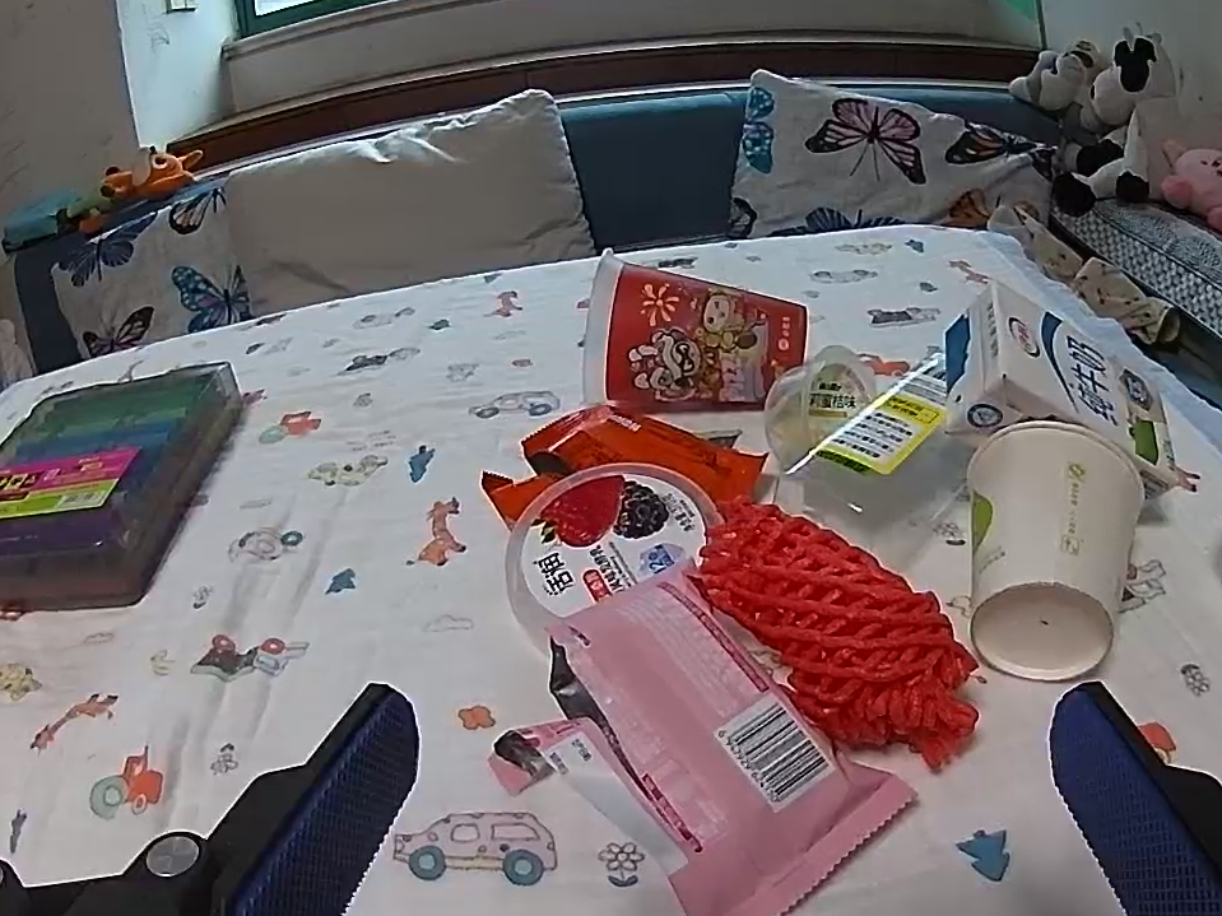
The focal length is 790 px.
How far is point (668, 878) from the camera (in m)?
0.215
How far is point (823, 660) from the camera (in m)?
0.232
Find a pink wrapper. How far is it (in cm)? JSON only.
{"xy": [675, 733], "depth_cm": 22.6}
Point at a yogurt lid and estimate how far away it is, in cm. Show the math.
Position in the image: (618, 526)
Opposite edges: (508, 582), (692, 484)
Span in the image = sqrt((692 - 508)**2 + (582 - 484)**2) = 208 px
True span ~ 8.5 cm
Distance from the camera = focal length * true span / span in the image = 790 * 8.5 / 208 = 32.3 cm
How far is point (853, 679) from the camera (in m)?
0.226
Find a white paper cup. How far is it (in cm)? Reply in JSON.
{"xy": [1058, 497], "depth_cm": 26.8}
